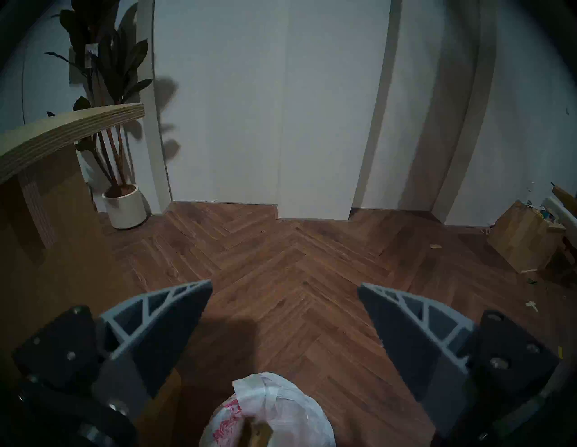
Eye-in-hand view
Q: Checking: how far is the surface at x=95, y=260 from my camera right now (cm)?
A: 28.2 centimetres
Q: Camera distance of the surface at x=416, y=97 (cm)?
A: 128.9 centimetres
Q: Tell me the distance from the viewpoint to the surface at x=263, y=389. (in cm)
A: 41.4 centimetres
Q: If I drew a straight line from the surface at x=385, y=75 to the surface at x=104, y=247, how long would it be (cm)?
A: 158.9 centimetres
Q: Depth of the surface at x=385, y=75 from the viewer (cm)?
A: 122.0 centimetres
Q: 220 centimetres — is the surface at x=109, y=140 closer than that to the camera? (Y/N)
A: Y
